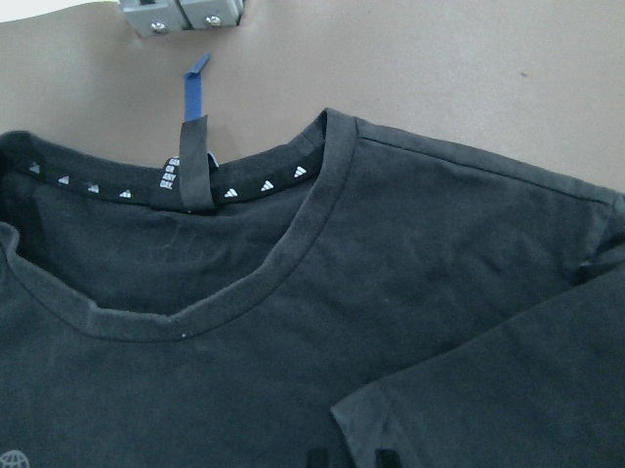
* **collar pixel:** 255,293
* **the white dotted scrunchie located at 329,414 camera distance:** no white dotted scrunchie visible
